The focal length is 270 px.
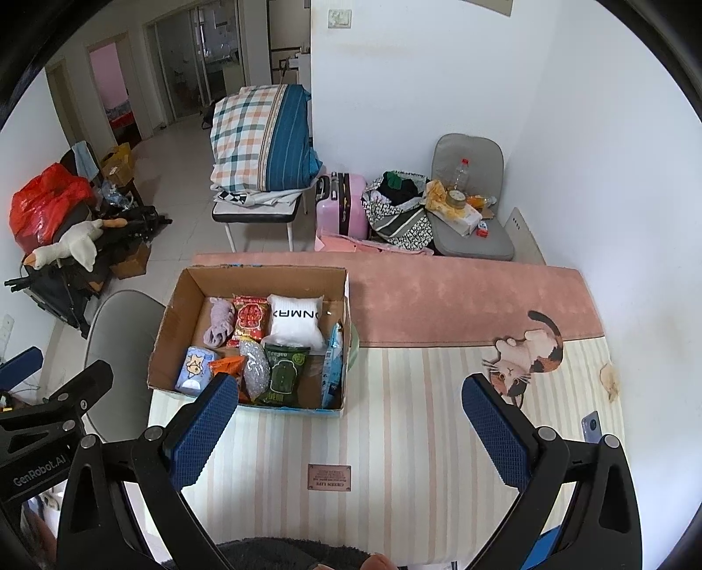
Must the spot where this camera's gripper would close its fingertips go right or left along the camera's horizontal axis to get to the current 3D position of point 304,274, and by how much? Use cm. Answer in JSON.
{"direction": "left", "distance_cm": 8.4}

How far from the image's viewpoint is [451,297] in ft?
1.98

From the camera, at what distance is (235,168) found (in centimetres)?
108.0

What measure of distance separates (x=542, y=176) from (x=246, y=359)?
1248mm

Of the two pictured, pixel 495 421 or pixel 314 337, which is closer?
pixel 495 421

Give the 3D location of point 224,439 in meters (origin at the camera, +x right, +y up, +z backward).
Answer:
(-0.232, -0.265, -0.417)

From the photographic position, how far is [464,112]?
3.049 ft

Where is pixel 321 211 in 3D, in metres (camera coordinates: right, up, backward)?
(-0.117, 0.378, -1.138)

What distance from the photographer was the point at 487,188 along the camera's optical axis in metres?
1.16

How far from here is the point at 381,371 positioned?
1.664 feet

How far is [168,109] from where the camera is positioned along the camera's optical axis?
2.88 meters

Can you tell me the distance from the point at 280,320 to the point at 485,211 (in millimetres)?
1200

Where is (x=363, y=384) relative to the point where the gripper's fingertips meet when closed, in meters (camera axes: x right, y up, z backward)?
(0.027, -0.127, -0.362)

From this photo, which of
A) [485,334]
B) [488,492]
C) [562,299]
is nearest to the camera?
[488,492]

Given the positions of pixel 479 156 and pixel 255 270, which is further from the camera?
pixel 479 156

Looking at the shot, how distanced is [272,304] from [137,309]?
0.36 m

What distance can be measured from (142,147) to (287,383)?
4431 mm

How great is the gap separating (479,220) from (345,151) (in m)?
0.72

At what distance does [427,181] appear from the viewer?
50.09 inches

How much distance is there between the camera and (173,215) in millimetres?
1794

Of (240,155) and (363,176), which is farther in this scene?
(363,176)

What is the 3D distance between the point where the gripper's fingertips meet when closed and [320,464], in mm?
383

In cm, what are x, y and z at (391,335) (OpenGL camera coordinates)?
(8.8, -7.7, -54.7)

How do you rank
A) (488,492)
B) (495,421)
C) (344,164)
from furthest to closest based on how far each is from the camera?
(344,164) > (488,492) > (495,421)

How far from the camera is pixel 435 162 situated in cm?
113.8

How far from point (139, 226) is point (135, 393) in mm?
1562

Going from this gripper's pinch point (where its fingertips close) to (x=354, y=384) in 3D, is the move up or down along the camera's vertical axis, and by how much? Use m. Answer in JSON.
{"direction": "down", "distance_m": 0.127}
